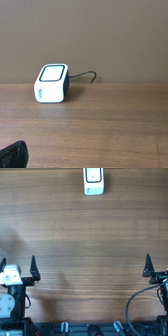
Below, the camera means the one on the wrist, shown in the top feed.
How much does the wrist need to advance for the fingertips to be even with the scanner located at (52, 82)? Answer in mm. 395
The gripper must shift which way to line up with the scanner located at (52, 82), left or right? left
